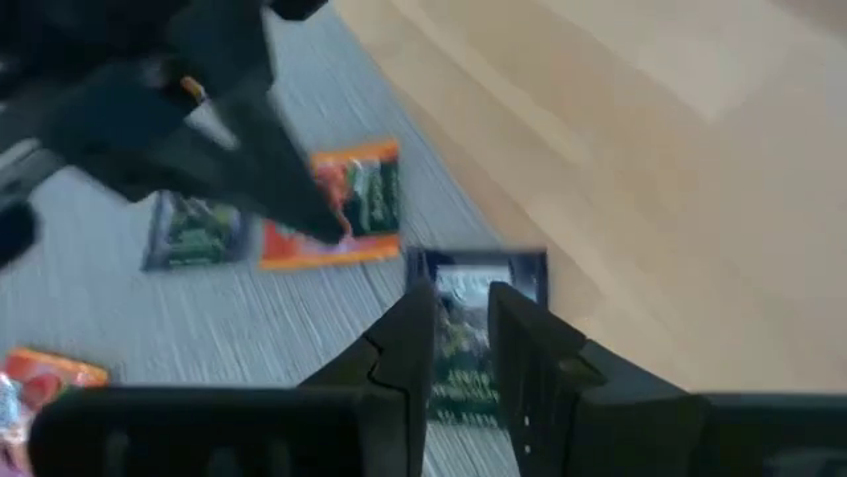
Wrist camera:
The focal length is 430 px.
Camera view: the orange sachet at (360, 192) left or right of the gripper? left
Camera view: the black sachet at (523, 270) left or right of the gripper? right
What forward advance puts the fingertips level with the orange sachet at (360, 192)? approx. 124 mm
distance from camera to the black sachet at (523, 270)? approx. 190 mm
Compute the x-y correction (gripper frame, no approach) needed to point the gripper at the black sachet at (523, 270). right: 33 mm / down: 25 mm
